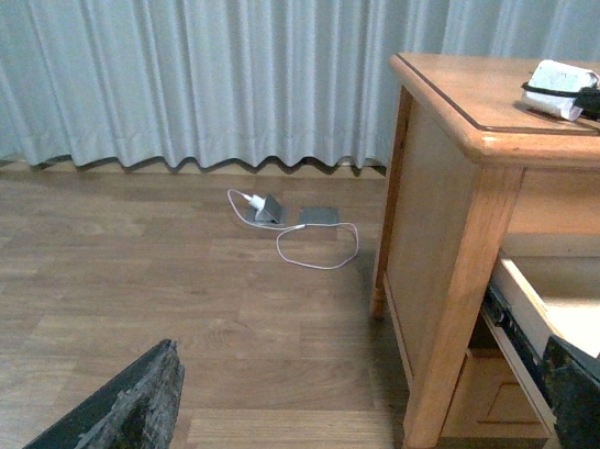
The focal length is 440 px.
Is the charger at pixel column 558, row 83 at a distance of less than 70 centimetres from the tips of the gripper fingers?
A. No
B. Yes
B
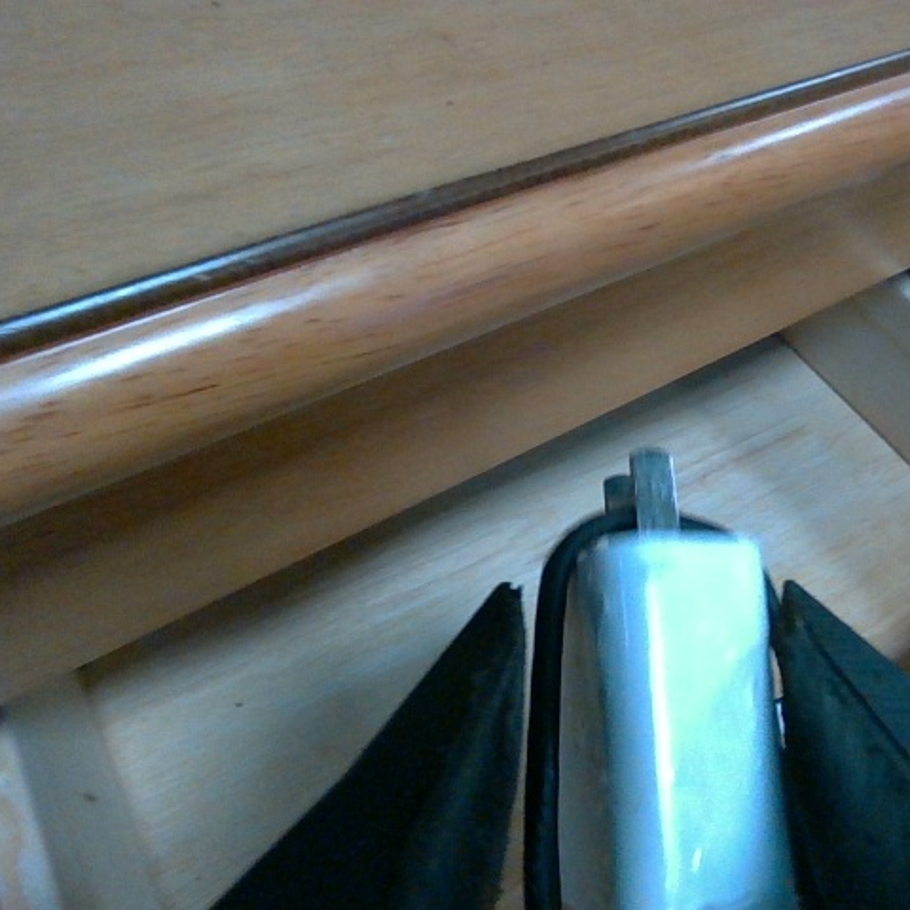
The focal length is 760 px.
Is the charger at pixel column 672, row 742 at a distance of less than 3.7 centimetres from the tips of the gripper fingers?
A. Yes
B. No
A
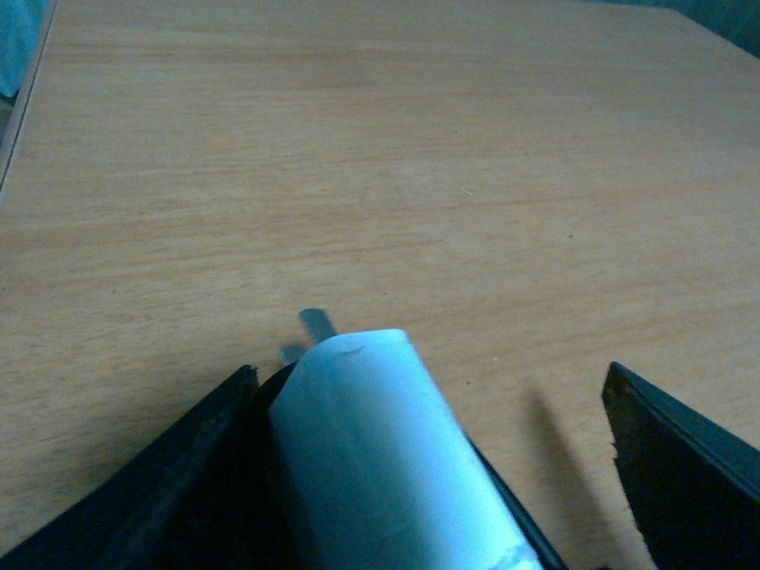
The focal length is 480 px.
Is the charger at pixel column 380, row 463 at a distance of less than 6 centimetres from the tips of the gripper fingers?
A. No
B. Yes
B
